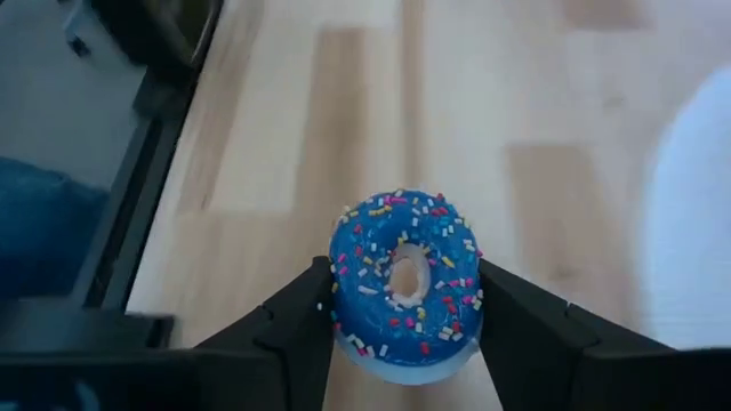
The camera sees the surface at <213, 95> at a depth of 0.169 m.
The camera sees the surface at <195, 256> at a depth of 0.133 m.
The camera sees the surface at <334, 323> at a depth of 0.094 m.
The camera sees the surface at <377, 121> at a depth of 0.161 m.
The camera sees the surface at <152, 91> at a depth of 0.167 m.
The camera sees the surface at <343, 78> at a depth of 0.173 m.
